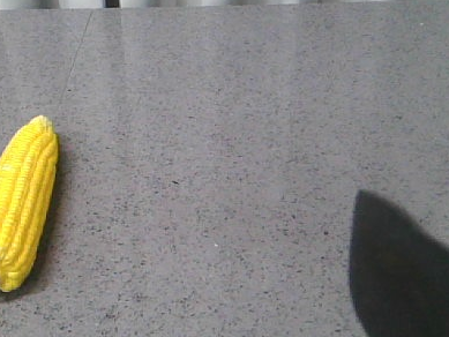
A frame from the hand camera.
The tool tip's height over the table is 0.23 m.
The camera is 0.32 m above the table.
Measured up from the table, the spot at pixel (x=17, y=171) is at 0.05 m.
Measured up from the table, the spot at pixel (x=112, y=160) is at 0.00 m.
